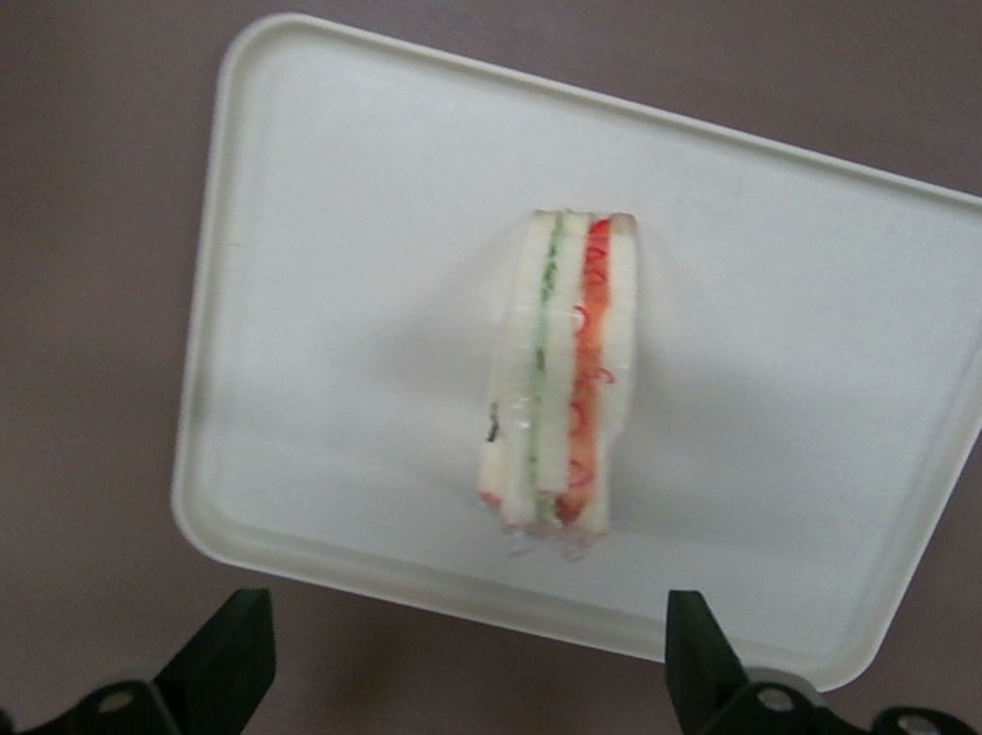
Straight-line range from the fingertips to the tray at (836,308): 9 inches.
